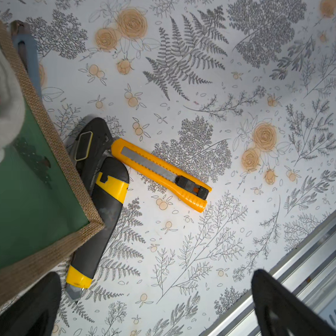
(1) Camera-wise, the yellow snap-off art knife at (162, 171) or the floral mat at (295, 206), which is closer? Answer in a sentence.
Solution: The yellow snap-off art knife is nearer the lens.
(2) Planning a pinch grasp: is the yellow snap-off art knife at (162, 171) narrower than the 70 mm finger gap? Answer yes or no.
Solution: yes
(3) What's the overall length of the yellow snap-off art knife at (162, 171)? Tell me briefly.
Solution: 138 mm.
